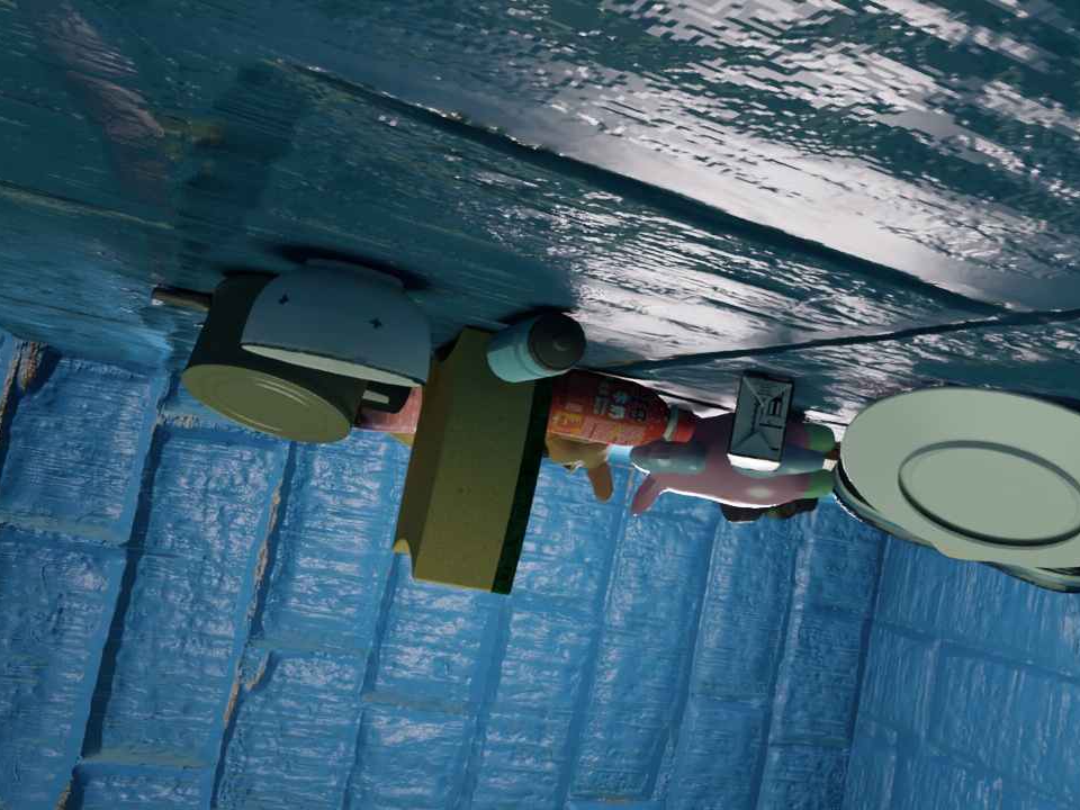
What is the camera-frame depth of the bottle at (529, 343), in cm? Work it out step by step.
Edge pixels: (488, 364), (584, 332)
Actual span across the view ≈ 6.7 cm
Span in pixels = √((584 − 488)² + (364 − 332)²) = 101 px
Focal length ≈ 1030 px
Depth = focal length × actual span ÷ span in pixels = 1030 × 6.7 ÷ 101 = 68.3 cm
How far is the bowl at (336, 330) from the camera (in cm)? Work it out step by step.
Edge pixels: (250, 310), (431, 349)
Actual span across the view ≈ 11.5 cm
Span in pixels = √((431 − 250)² + (349 − 310)²) = 185 px
Depth = focal length × actual span ÷ span in pixels = 1030 × 11.5 ÷ 185 = 64.0 cm
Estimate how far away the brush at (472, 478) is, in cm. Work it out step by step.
Edge pixels: (487, 330), (437, 582)
Actual span across the view ≈ 22.2 cm
Span in pixels = √((487 − 437)² + (582 − 330)²) = 257 px
Depth = focal length × actual span ÷ span in pixels = 1030 × 22.2 ÷ 257 = 89.0 cm
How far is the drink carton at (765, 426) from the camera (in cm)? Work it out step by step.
Edge pixels: (768, 373), (753, 470)
Actual span across the view ≈ 7.6 cm
Span in pixels = √((768 − 753)² + (470 − 373)²) = 98 px
Depth = focal length × actual span ÷ span in pixels = 1030 × 7.6 ÷ 98 = 79.9 cm
